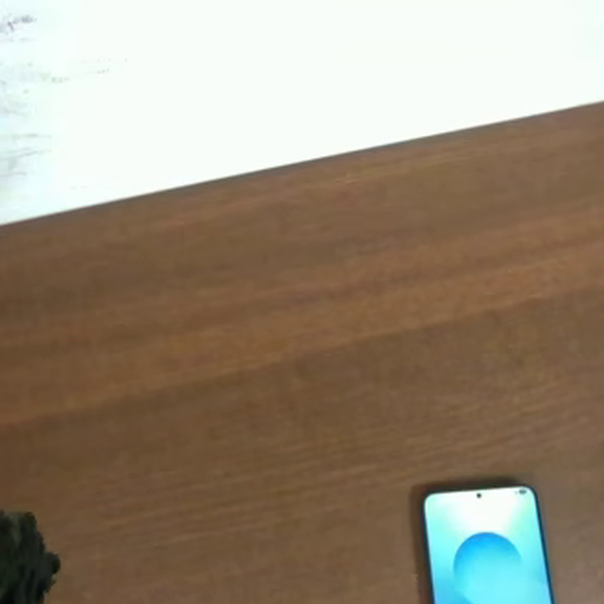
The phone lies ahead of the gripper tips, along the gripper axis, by 21.5 cm.
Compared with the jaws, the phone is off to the right.
